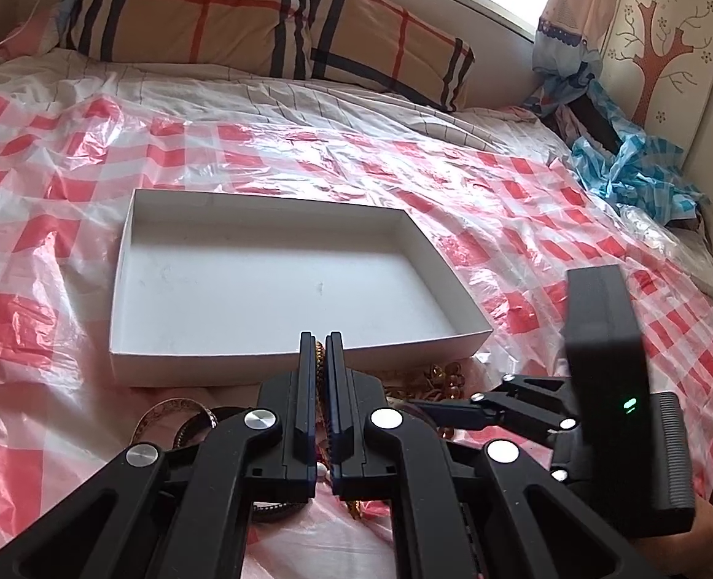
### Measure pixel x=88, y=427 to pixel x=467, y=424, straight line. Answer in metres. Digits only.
0.223

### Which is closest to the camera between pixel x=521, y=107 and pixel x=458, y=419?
pixel x=458, y=419

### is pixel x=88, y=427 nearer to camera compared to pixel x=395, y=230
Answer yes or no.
yes

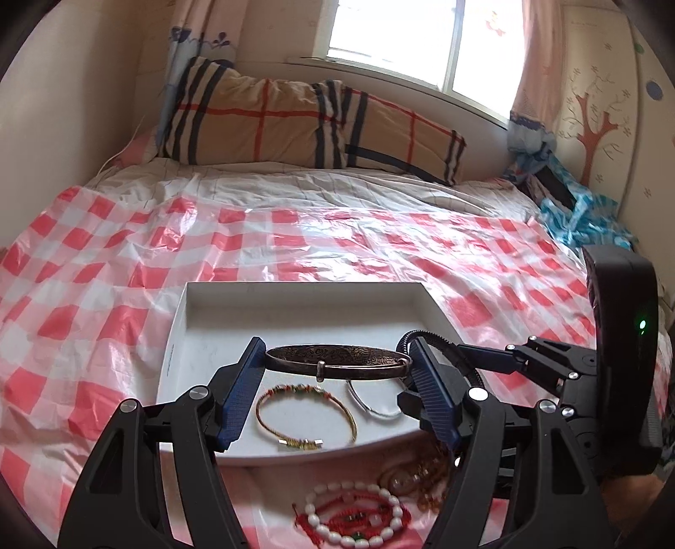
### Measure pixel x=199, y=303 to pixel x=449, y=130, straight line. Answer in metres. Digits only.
1.156

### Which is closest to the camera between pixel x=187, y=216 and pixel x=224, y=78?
pixel x=187, y=216

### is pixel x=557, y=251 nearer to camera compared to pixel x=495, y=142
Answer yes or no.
yes

